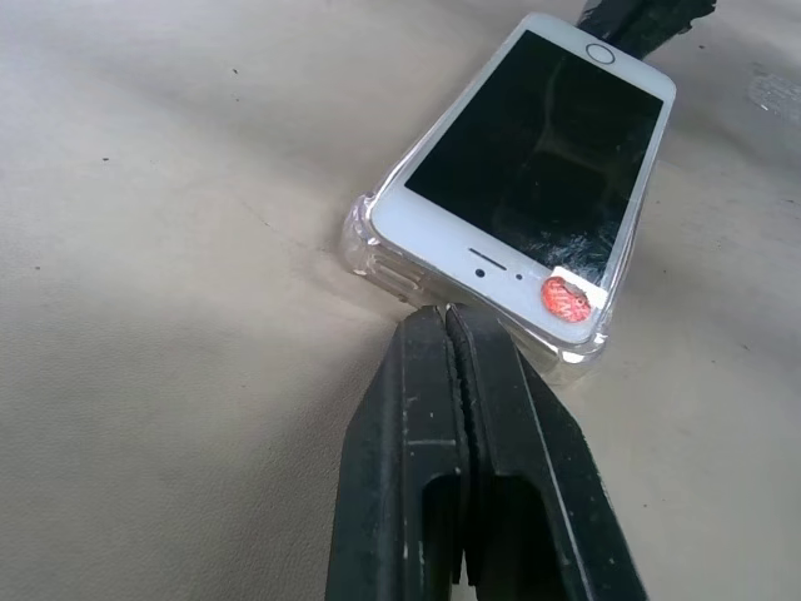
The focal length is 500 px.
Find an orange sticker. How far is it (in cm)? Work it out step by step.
Position in the image: (566, 301)
Edge pixels: (543, 286), (588, 316)
Size in the image = √((588 − 543)² + (316 − 286)²) = 54 px
Physical size ≈ 1.2 cm
Depth = focal length × physical size ÷ size in the image = 500 × 1.2 ÷ 54 = 11.1 cm
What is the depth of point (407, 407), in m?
0.066
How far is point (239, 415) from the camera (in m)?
0.084
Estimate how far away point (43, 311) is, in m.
0.085
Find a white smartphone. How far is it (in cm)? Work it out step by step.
Position in the image: (516, 197)
Edge pixels: (443, 116), (636, 222)
Size in the image = √((636 − 443)² + (222 − 116)²) = 220 px
Physical size ≈ 5.8 cm
Depth = focal length × physical size ÷ size in the image = 500 × 5.8 ÷ 220 = 13.2 cm
